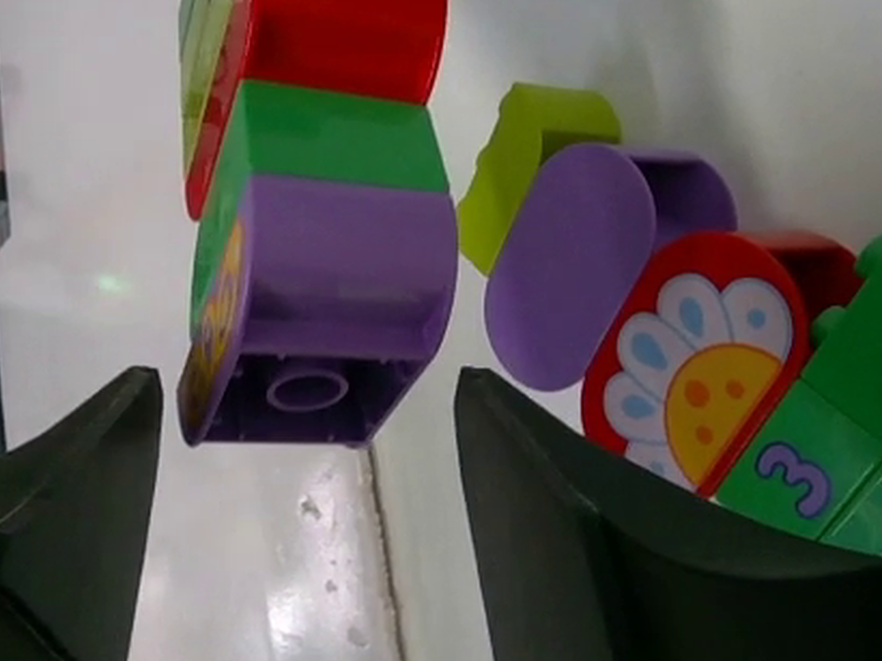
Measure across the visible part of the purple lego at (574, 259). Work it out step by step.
Real size ≈ 6.5 cm
Edges: (490, 343), (682, 154)
Apparent size = √((682 - 490)² + (343 - 154)²) = 269 px
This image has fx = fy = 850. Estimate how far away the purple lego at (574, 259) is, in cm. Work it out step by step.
Distance = focal length × real size / apparent size = 850 × 6.5 / 269 = 20.5 cm
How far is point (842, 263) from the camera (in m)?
0.169
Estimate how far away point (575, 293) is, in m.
0.196
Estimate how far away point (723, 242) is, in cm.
16.4
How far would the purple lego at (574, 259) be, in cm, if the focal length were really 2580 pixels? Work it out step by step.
Distance = focal length × real size / apparent size = 2580 × 6.5 / 269 = 62.3 cm
